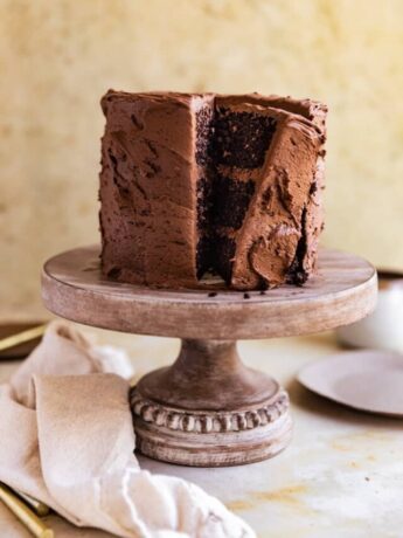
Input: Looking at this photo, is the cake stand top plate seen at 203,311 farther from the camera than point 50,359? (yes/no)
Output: No
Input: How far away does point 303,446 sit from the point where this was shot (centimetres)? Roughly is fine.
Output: About 116 cm
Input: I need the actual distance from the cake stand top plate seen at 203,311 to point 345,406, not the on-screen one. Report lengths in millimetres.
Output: About 277 mm
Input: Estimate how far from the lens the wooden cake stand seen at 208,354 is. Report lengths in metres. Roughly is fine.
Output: About 1.16 m
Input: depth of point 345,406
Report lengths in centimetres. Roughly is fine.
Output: About 124 cm
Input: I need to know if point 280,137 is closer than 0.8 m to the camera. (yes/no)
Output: No
